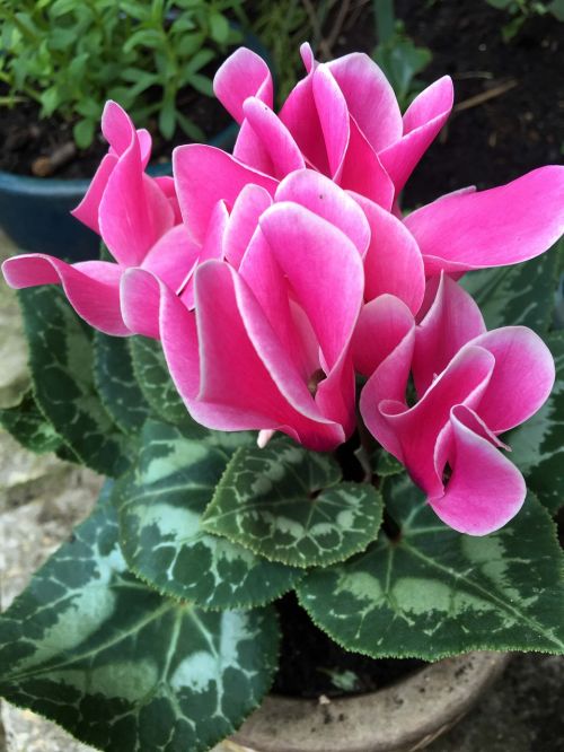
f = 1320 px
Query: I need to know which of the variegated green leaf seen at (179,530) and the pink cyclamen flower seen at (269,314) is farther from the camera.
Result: variegated green leaf
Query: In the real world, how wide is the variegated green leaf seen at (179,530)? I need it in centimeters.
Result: 6.3
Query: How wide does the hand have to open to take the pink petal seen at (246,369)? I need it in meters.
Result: 0.027
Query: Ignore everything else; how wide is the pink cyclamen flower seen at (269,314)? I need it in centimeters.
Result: 5.8
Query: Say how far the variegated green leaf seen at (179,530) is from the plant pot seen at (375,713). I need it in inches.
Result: 4.4
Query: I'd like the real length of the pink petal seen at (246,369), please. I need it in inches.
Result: 2.0
